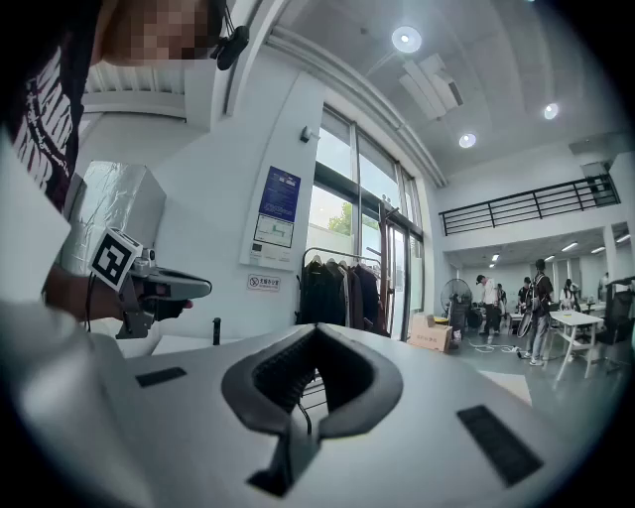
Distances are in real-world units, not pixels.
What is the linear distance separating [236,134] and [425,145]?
459.5cm

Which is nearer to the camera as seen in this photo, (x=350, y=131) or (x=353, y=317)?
(x=353, y=317)

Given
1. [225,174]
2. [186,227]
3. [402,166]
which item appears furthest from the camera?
[402,166]

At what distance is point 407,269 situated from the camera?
2893 mm

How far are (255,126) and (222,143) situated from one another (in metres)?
0.385

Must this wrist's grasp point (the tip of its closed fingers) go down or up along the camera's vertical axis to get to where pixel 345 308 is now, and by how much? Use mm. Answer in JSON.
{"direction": "down", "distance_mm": 356}

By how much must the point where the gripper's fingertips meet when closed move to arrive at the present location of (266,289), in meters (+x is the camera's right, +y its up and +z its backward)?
(-0.373, -0.220, -0.956)

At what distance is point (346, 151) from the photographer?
93.39 inches

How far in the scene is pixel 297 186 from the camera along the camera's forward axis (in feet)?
4.165

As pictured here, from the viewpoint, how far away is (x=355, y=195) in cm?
212.8

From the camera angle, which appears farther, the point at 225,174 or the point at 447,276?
the point at 447,276

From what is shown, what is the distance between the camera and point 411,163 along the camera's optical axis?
342.4 cm

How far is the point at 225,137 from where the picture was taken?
96.5 cm

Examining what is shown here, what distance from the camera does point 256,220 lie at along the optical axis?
104.7cm

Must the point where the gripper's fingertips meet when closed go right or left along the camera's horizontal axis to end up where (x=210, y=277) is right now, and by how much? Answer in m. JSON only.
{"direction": "left", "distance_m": 0.707}

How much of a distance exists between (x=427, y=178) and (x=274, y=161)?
5078 millimetres

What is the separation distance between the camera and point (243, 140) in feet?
3.434

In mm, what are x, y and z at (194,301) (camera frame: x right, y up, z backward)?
(-810, -322, -802)

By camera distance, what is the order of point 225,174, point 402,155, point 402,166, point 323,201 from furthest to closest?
point 402,166
point 402,155
point 323,201
point 225,174

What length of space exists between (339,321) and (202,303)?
95.0cm

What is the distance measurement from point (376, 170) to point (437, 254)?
8.918ft

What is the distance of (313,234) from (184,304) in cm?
157.7

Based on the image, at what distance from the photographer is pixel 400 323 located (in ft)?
8.691

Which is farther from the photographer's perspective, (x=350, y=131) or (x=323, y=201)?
(x=350, y=131)

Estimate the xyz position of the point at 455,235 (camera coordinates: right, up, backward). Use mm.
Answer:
(4110, 502, -3504)

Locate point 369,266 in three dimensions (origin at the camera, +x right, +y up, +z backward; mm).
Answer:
(537, -144, -1495)

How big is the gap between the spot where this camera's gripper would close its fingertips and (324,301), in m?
0.994
